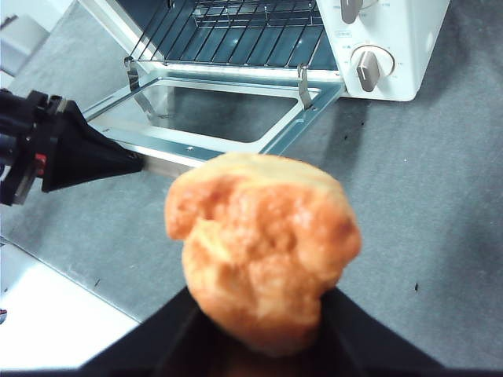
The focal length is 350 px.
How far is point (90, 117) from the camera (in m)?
0.45
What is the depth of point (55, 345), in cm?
41.1
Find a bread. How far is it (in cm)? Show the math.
Position in the image: (266, 223)
Edge pixels: (166, 199), (334, 284)
Size in pixels = sqrt((334 - 166)^2 + (284 - 199)^2) = 188 px
Actual size: about 4.5 cm
Depth = focal length * actual size / size in pixels = 350 * 4.5 / 188 = 8.4 cm
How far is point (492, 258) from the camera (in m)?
0.27
